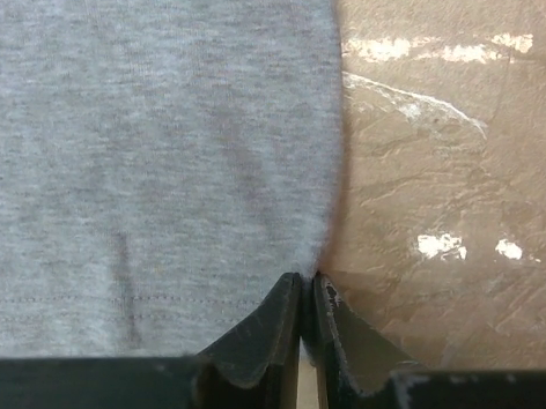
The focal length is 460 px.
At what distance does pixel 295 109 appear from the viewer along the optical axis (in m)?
0.140

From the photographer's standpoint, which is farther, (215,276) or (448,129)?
(215,276)

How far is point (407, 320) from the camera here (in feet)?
0.477

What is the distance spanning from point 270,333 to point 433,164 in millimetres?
75

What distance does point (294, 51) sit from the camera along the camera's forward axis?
0.137 meters

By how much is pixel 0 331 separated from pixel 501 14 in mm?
199

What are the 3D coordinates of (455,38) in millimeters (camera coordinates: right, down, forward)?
(52, -48, 129)

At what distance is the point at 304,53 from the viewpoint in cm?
13.7

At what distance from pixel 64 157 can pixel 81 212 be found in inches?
0.73

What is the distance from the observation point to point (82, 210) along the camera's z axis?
15.9 cm

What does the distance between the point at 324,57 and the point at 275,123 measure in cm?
2.4

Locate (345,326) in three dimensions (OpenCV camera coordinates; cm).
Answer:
(1.6, 2.6, 9.6)

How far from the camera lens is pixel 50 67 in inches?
6.00

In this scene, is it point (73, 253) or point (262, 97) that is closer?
point (262, 97)

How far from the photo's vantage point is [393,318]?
14.6 centimetres

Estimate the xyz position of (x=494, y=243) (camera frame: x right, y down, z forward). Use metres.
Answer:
(0.069, 0.012, 0.136)

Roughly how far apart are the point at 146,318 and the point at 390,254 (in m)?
0.087

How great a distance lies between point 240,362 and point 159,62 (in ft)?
0.334

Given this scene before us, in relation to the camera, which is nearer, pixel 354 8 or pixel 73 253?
pixel 354 8

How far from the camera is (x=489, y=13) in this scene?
0.126 meters

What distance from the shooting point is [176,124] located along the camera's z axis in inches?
5.81
